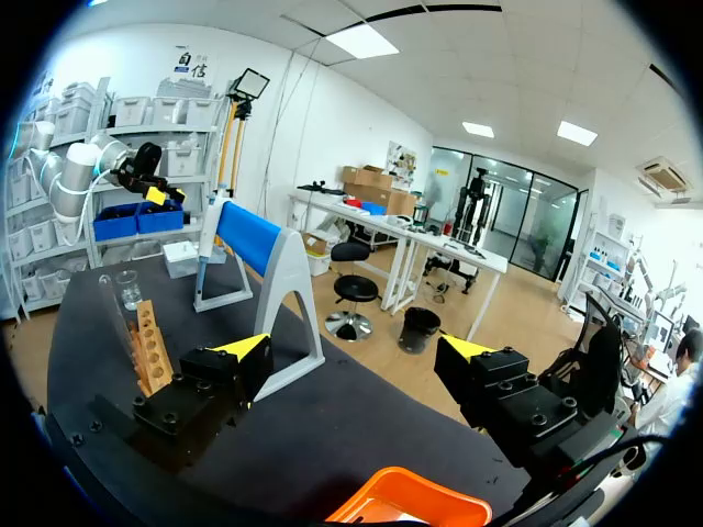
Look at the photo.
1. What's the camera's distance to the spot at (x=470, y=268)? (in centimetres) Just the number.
274.2
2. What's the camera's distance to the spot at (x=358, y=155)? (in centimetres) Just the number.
359.4
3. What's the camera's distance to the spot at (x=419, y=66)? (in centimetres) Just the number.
202.2
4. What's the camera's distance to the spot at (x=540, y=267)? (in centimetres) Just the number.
411.5
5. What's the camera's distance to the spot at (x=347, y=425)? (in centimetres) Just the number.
29.2
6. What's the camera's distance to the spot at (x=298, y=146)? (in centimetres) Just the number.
269.1
